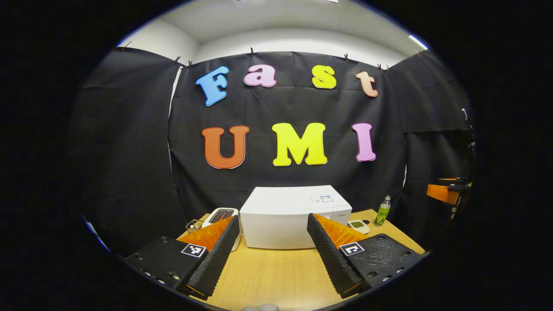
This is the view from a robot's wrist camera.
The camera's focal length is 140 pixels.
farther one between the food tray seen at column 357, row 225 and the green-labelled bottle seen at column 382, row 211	The food tray
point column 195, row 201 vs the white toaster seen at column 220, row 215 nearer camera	The white toaster seen at column 220, row 215
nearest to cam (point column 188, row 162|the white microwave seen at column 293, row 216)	The white microwave seen at column 293, row 216
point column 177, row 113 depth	30.4 in
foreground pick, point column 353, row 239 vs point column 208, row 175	Point column 353, row 239
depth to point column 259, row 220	17.2 in
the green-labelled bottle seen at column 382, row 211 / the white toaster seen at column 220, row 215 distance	31.0 in
